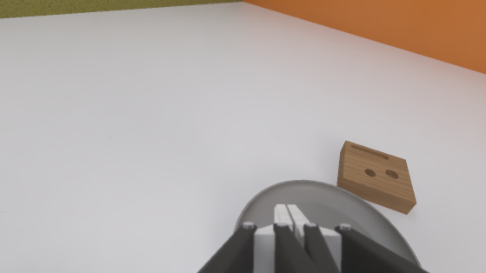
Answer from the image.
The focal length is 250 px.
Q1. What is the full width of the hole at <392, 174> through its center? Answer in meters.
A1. Roughly 0.013 m

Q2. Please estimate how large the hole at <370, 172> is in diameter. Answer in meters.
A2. Roughly 0.011 m

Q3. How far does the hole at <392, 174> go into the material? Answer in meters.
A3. Roughly 0.006 m

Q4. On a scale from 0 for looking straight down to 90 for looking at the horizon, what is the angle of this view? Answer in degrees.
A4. Roughly 53°

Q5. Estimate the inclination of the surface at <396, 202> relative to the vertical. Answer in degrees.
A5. Roughly 1°

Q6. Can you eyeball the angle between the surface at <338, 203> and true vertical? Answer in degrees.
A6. Roughly 58°

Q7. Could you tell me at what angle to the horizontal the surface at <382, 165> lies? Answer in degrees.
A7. Roughly 1°

